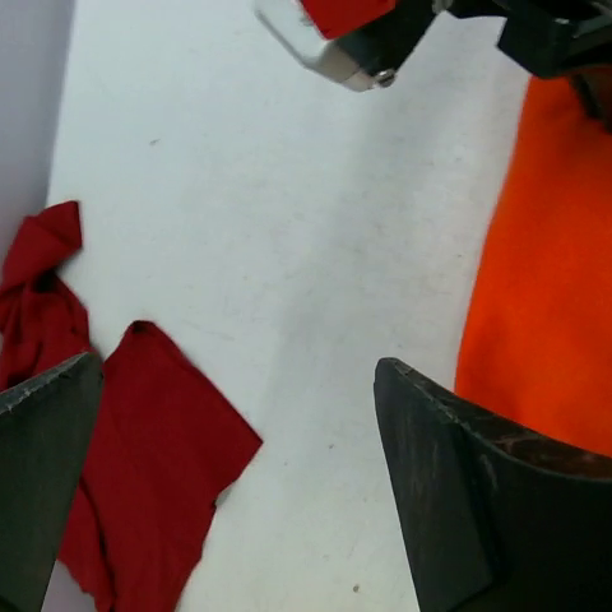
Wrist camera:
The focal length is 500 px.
the cloth seen at x=170, y=443 forward separation from the gripper tips along the approach axis: 0.12 meters
left or right from the gripper to the cloth seen at x=170, y=443: left
